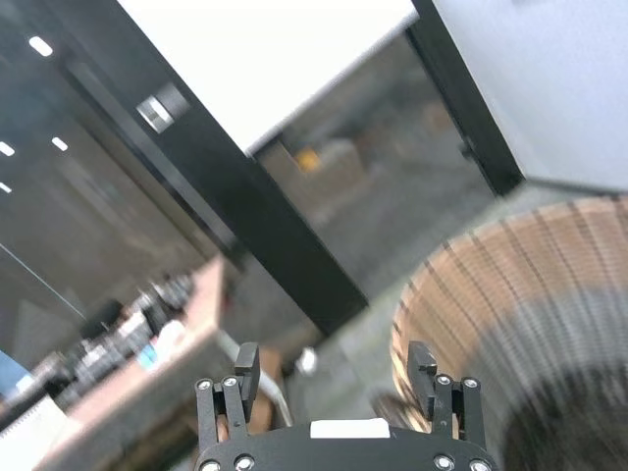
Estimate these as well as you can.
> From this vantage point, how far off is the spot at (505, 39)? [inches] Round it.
59
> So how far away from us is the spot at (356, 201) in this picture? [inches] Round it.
77
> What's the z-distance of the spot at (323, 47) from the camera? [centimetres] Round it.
168
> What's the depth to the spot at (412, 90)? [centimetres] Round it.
184
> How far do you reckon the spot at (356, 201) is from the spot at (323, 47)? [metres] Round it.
0.73
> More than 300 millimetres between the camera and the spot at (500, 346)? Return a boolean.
true
